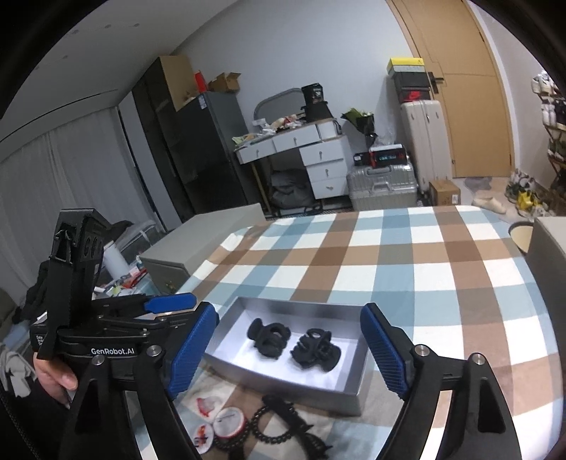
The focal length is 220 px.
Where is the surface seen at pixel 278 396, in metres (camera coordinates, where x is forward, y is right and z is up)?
(0.186, -0.011, -0.155)

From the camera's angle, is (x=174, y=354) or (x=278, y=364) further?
(x=278, y=364)

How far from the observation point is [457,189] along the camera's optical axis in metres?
1.028

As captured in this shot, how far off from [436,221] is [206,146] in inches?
83.52

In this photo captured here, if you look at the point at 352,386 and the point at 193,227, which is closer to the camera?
the point at 352,386

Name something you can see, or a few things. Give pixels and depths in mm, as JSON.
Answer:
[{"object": "box", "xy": [283, 304], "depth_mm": 253}]

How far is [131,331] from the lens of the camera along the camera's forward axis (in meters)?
0.110

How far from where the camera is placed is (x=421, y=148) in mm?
1205

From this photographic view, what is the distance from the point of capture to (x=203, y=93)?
1571 mm

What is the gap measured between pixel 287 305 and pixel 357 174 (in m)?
1.298

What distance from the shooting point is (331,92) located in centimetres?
162.8

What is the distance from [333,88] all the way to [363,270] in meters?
1.959

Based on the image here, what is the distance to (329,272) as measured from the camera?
0.374 m

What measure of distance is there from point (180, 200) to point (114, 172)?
1321 mm

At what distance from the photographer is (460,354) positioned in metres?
0.161

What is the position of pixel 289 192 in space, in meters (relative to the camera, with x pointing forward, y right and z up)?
(2.024, 0.002, 0.508)

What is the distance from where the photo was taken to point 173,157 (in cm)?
222.8

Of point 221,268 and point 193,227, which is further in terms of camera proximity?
point 193,227
